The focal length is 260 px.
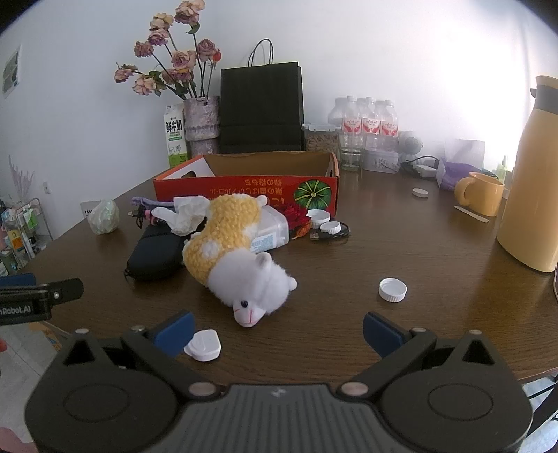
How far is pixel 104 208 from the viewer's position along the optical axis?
388 millimetres

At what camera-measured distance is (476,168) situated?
0.53 meters

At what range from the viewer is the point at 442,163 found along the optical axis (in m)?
0.58

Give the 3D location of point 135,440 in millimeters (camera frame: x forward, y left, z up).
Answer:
(34, 28, -36)

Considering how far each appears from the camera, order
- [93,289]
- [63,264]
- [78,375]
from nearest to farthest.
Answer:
[78,375]
[93,289]
[63,264]

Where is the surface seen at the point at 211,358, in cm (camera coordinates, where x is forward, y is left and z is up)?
(19.6, 5.6, -8.8)

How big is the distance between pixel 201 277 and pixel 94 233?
1.135 ft

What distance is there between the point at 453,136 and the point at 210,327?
957 millimetres

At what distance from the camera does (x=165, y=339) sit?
9.5 cm

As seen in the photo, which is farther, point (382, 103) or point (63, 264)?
point (382, 103)

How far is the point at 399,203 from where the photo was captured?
1.586 ft

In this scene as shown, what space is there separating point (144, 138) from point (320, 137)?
73.9 cm

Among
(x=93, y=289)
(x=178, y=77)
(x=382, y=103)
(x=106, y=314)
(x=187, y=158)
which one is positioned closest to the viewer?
(x=106, y=314)

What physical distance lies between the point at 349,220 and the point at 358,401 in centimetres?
39.0

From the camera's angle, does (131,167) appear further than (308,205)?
Yes

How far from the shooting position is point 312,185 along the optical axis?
39.5 centimetres

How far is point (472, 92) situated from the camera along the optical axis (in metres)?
0.59

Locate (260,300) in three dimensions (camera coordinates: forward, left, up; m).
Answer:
(0.217, 0.016, -0.042)

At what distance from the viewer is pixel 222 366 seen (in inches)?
7.69

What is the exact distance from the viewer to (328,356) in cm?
20.1

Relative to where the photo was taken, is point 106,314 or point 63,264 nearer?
point 106,314

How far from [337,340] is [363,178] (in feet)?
1.73

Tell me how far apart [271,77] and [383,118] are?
378 mm
